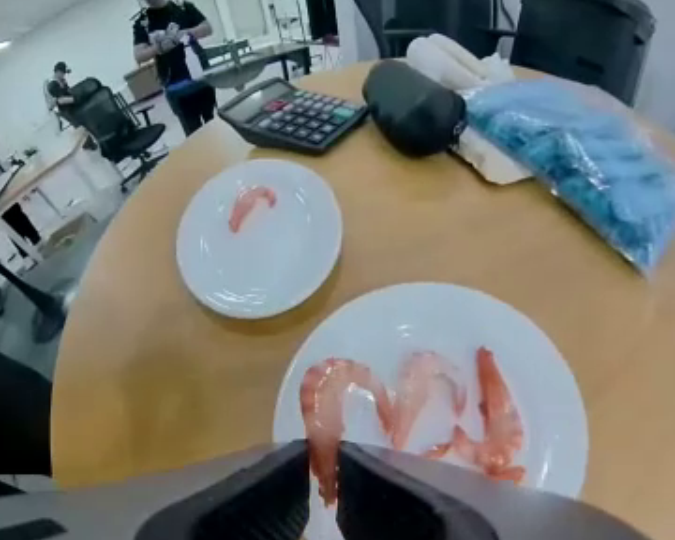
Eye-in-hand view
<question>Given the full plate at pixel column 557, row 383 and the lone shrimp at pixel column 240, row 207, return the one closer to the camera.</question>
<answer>The full plate is nearer.</answer>
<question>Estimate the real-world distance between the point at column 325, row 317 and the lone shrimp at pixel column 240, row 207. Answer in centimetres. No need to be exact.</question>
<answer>12 cm or so.</answer>
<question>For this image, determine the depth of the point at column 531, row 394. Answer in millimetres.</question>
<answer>I'd say 119 mm.</answer>
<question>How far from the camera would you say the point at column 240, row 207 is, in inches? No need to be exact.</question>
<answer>It's roughly 9 in from the lens.</answer>
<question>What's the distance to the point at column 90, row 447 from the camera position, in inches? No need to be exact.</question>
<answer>It's 5 in away.</answer>
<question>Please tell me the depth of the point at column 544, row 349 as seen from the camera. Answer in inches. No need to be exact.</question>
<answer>I'd estimate 5 in.</answer>
